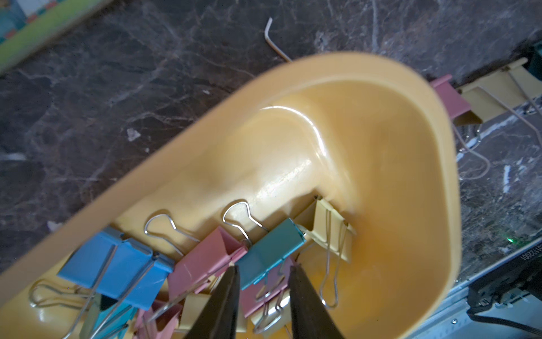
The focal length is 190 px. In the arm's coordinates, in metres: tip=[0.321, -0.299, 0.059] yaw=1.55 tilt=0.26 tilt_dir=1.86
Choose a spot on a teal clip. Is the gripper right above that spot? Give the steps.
Teal clip: pixel (270, 252)
Spot straight below the gripper: (250, 224)
Gap right in the picture ≈ 0.011 m
Gap up in the picture ≈ -0.015 m
Picture right, in the arm's axes = (cos(yaw), sin(yaw)) = (cos(1.55), sin(1.55)) = (0.021, 1.000)
Picture up, in the arm's axes = (-sin(yaw), cos(yaw)) = (-1.000, 0.021)
Move = gap right × picture right + gap up × picture up = 0.011 × (0.021, 1.000) + (-0.015) × (-1.000, 0.021) = (0.015, 0.011) m
New position = tip + move = (0.321, -0.299) + (0.015, 0.011) = (0.336, -0.288) m
Length of the move = √(0.015² + 0.011²) = 0.019 m
Lined up (within 0.02 m)? 0.019 < 0.02, so yes
